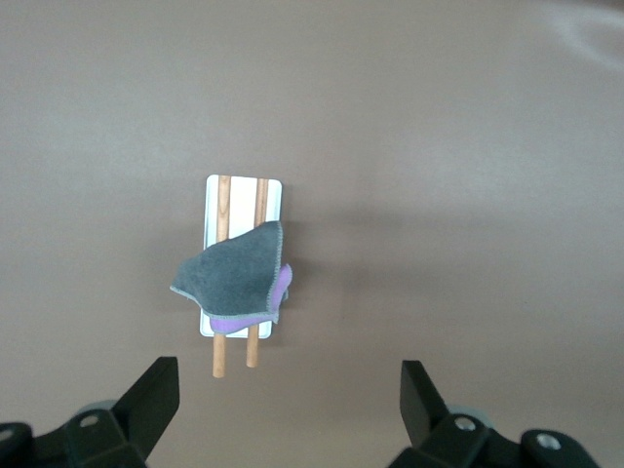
1. How distant is the towel at <234, 277> from the gripper fingertips? (in centimetres) Just the number.
27.9
